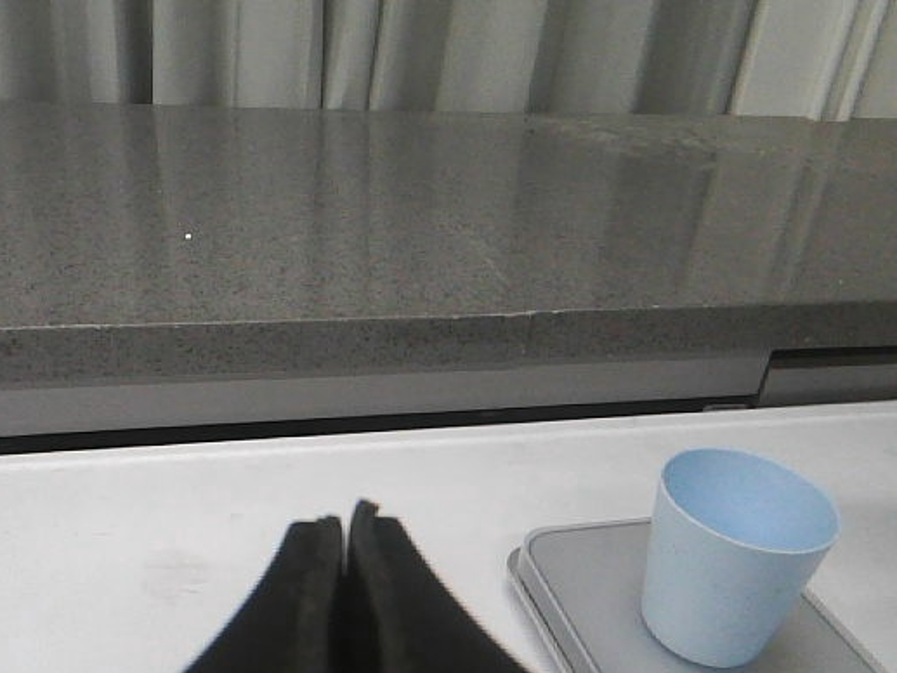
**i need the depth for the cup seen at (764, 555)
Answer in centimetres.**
34.7 centimetres

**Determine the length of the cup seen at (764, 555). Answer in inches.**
4.0 inches

